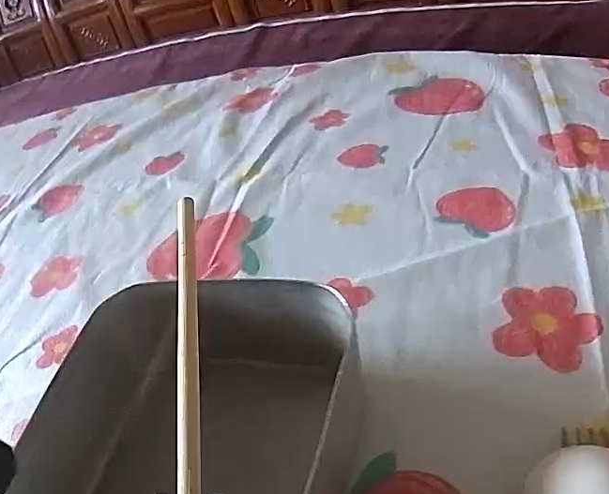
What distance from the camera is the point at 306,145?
445mm

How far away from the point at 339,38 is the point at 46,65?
0.865m

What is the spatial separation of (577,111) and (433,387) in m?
0.293

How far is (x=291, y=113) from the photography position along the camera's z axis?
1.633ft

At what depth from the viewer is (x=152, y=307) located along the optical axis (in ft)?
0.859

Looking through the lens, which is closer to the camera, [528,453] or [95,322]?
[528,453]

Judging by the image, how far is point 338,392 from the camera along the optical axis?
0.627 feet

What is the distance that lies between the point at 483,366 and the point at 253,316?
0.352 feet

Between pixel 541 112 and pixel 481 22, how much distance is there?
58.9 centimetres

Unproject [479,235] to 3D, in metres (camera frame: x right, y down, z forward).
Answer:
(0.101, -0.010, 0.324)

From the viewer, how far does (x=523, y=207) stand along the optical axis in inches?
13.24

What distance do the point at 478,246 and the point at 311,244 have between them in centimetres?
9.8

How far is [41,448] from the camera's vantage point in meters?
0.207

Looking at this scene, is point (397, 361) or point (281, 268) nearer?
point (397, 361)

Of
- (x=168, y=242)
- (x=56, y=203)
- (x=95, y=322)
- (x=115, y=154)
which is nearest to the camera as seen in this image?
(x=95, y=322)

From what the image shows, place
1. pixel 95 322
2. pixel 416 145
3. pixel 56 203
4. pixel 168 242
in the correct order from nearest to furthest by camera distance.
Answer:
pixel 95 322 < pixel 168 242 < pixel 416 145 < pixel 56 203

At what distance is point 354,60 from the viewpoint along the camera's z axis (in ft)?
1.857

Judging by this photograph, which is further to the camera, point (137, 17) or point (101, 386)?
point (137, 17)

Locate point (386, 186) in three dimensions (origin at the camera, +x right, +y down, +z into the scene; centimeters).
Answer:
(5.4, -4.1, 38.0)

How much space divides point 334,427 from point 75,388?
4.68 inches

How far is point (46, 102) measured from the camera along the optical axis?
1.137 m

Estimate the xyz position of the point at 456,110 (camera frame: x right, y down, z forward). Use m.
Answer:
(0.124, -0.113, 0.447)

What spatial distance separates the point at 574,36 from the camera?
0.823 meters
